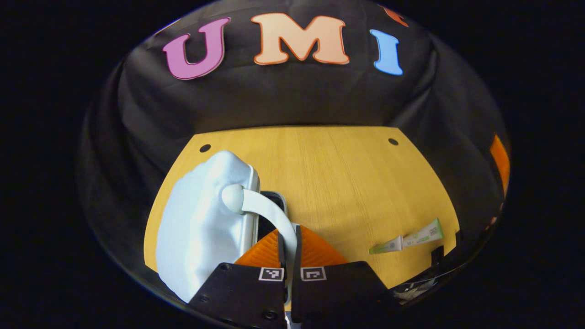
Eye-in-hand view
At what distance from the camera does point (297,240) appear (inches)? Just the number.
4.3
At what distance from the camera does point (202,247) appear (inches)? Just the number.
4.0
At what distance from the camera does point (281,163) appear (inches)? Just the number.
19.0
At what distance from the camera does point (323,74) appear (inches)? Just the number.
17.2
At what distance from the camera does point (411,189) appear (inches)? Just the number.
14.9
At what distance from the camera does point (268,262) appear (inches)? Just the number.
3.1
